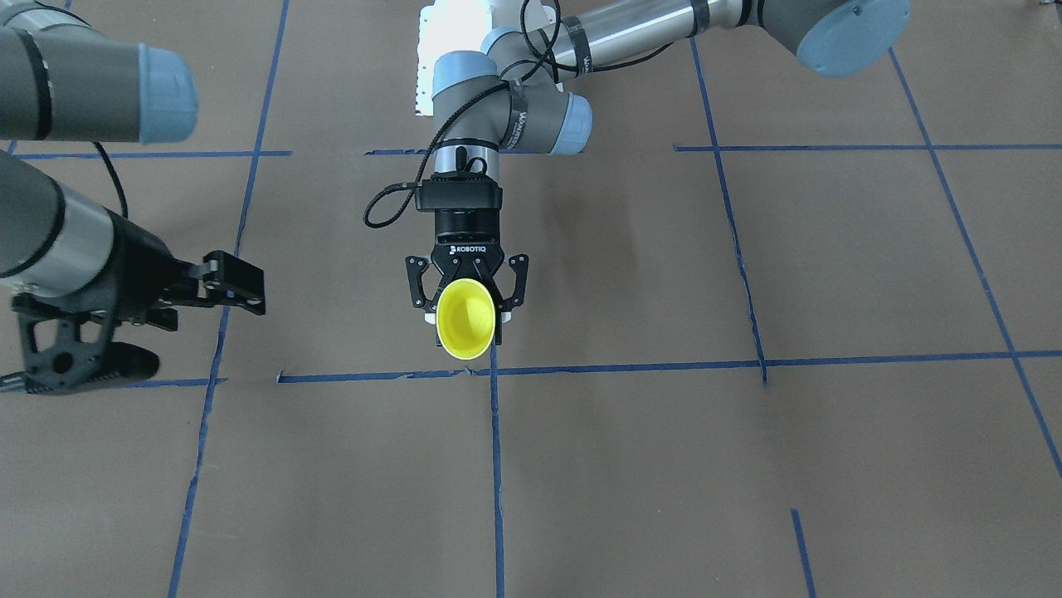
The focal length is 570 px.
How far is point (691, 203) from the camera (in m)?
0.974
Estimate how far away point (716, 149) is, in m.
1.019
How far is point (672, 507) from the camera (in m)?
0.769
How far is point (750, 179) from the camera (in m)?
0.998
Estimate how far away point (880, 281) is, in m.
0.925
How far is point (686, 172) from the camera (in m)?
1.000
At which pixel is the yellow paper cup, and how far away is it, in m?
(465, 319), 0.633 m
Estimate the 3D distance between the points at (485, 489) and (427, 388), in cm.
16.4
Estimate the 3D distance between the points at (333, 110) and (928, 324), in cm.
104.6
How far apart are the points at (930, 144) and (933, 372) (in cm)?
45.9
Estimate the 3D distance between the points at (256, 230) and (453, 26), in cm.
47.9
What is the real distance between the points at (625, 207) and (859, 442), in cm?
49.6
